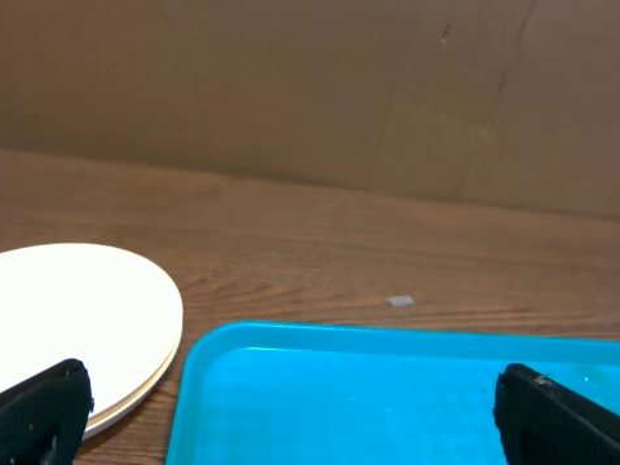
Operator: Camera-wise, the tray at (397,386) or the cardboard wall at (330,89), which is closer? Use a full sentence.
Robot: Of the tray at (397,386) and the cardboard wall at (330,89), nearest the camera position is the tray.
Operator: How much distance separates the camera from pixel (464,244)? Round it. Use a full sentence.
Robot: The estimated depth of pixel (464,244) from the camera is 54 cm.
Operator: depth of pixel (115,237)
Round it. Use a full sentence.
Robot: Pixel (115,237) is at a depth of 43 cm.
Operator: What's the z-distance of pixel (89,65) from the camera? Round it. Use a full sentence.
Robot: Pixel (89,65) appears at a camera distance of 53 cm.
